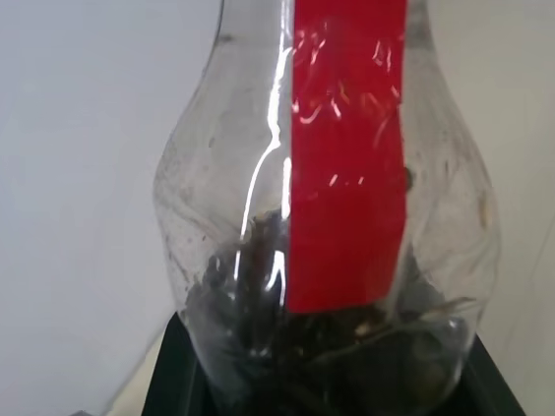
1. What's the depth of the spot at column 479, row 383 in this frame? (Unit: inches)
Roughly 2.7 inches.
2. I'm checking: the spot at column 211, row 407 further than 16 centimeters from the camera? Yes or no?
No.
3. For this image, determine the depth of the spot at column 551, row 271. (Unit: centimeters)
Roughly 23.8 centimeters.
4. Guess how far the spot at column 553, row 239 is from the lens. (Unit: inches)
Roughly 9.9 inches.
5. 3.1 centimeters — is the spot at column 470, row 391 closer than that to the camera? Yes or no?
No.
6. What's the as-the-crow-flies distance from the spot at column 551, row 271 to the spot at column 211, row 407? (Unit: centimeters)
Roughly 24.9 centimeters.
